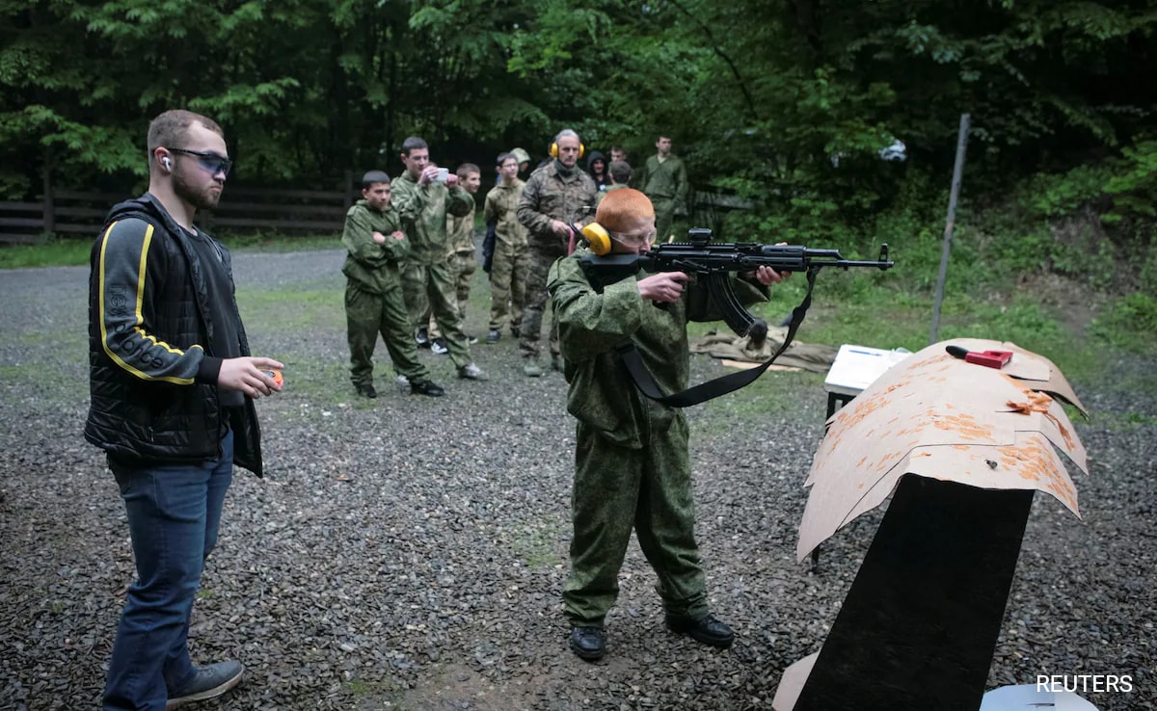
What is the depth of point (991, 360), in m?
3.51
